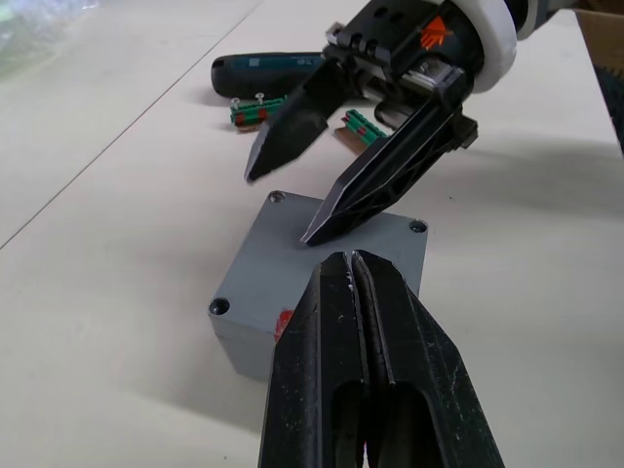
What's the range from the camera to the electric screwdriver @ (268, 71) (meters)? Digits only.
0.315
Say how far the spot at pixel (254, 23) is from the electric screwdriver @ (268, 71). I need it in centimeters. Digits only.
17.8
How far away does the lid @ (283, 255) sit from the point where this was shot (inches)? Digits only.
6.3
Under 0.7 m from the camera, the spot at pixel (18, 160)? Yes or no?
Yes.
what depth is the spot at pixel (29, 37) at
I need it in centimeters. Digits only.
37.9
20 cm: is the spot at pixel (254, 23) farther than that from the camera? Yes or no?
Yes.
